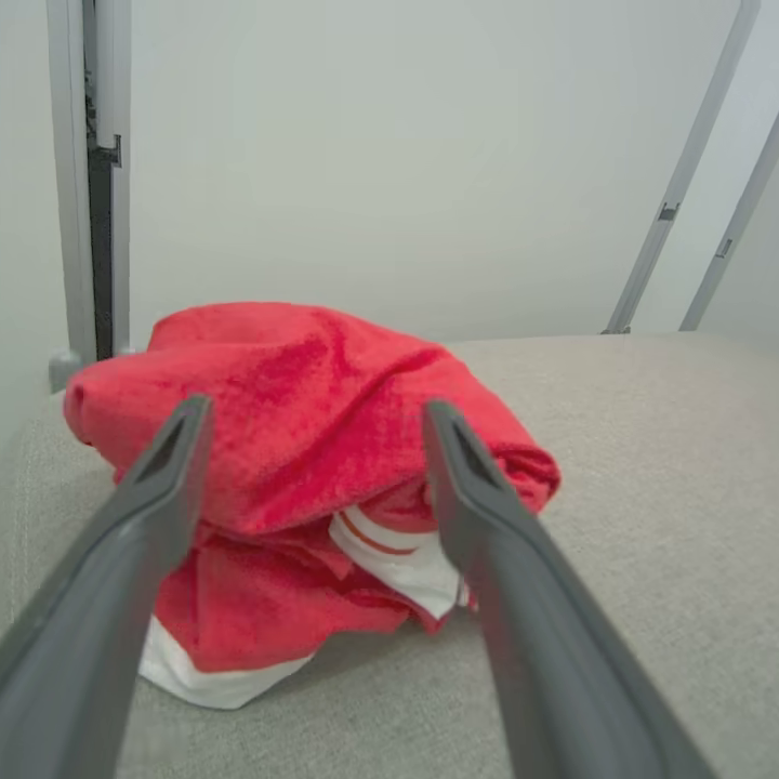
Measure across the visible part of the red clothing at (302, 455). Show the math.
Actual span ≈ 14.2 cm
Edge pixels: (242, 303), (373, 631)
Span in the image = √((373 − 242)² + (631 − 303)²) = 353 px
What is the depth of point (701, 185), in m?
1.103
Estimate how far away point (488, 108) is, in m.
0.801
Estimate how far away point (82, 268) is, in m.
0.633
